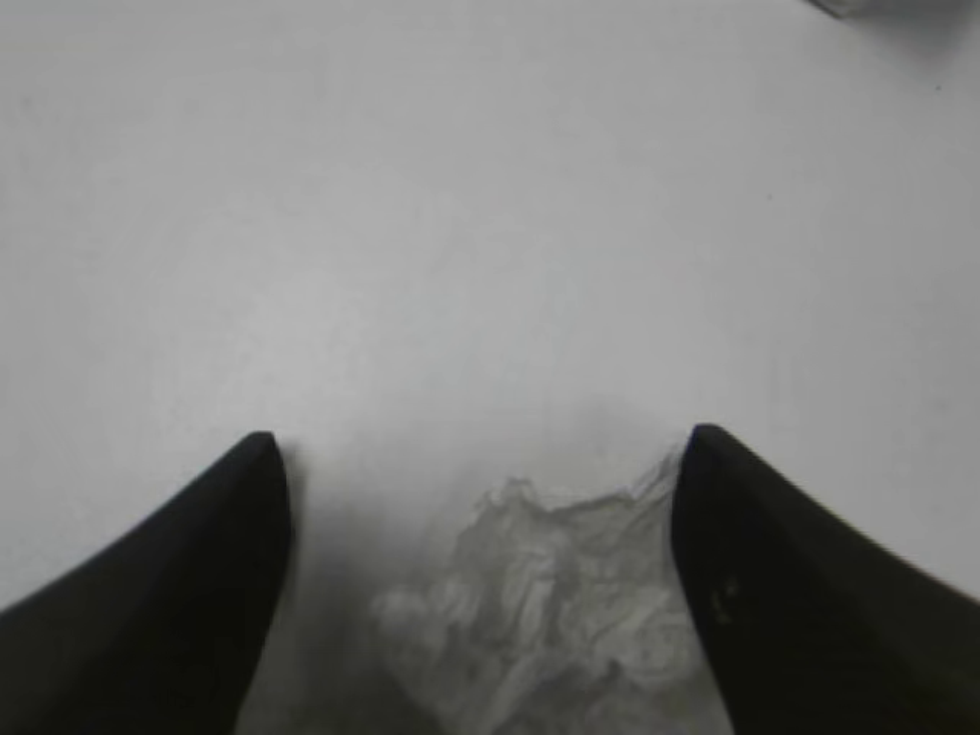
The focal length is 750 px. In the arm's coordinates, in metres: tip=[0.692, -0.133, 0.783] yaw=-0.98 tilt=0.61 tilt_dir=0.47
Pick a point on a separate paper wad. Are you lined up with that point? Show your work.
Separate paper wad: pixel (552, 605)
Spot straight below the gripper: (486, 497)
Error right in the picture ~ 0.009 m
Error up in the picture ~ -0.016 m
Picture right, in the arm's axes = (cos(yaw), sin(yaw)) = (cos(-0.98), sin(-0.98)) = (0.557, -0.830)
Picture up, in the arm's axes = (-sin(yaw), cos(yaw)) = (0.830, 0.557)
Move = error right * picture right + error up * picture up = 0.009 * (0.557, -0.830) + (-0.016) * (0.830, 0.557) = (-0.008, -0.016) m
Target = tip + move = (0.692, -0.133) + (-0.008, -0.016) = (0.684, -0.149) m
Length of the move = sqrt((-0.008)**2 + (-0.016)**2) = 0.018 m
Lined up (within 0.02 m)? 0.018 < 0.02, so yes
